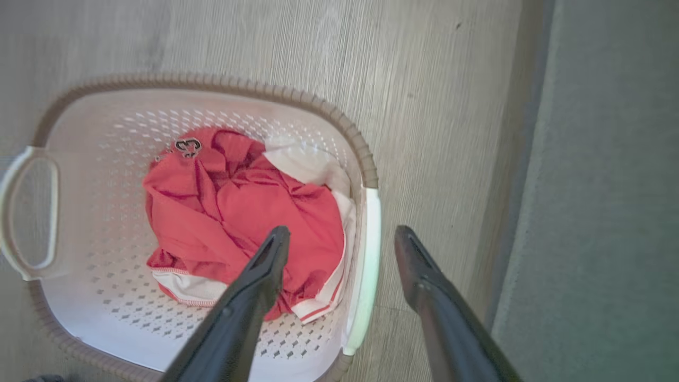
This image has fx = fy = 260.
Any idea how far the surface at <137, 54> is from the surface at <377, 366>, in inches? Around 22.5 inches, point to point.
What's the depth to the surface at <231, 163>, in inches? About 12.1 inches.
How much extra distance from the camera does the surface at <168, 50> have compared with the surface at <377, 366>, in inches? The surface at <168, 50> sits 2.2 inches further back.
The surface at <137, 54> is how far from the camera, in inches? It's roughly 15.6 inches from the lens.
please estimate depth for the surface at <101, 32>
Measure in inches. Roughly 16.0 inches.
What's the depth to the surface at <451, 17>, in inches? About 13.1 inches.
